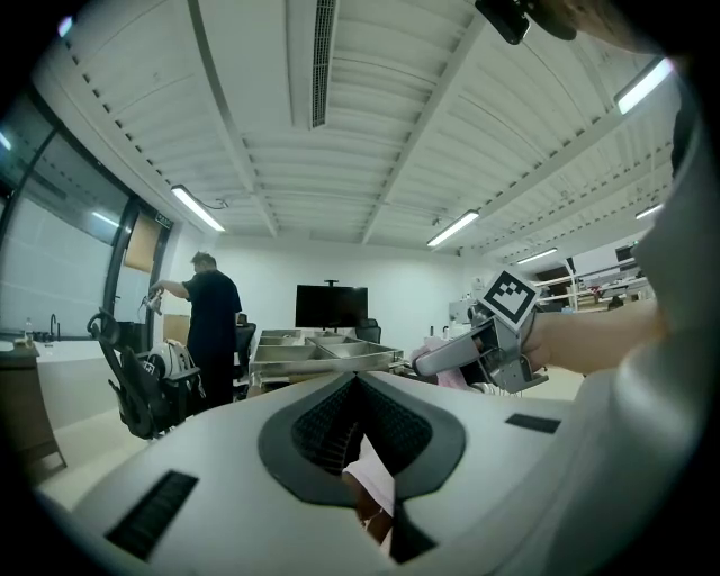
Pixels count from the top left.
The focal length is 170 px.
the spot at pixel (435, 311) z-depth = 3697 millimeters
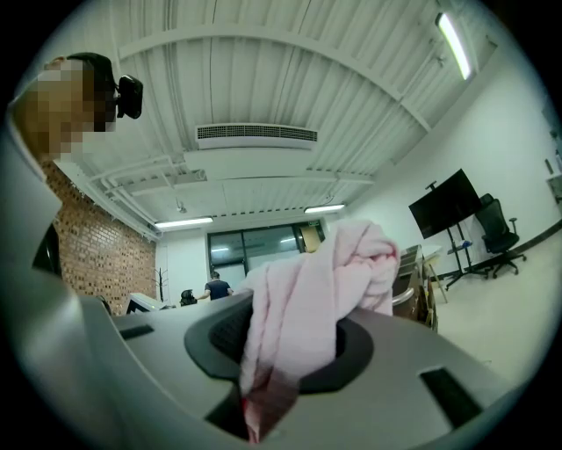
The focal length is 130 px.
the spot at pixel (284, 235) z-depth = 4053 millimeters
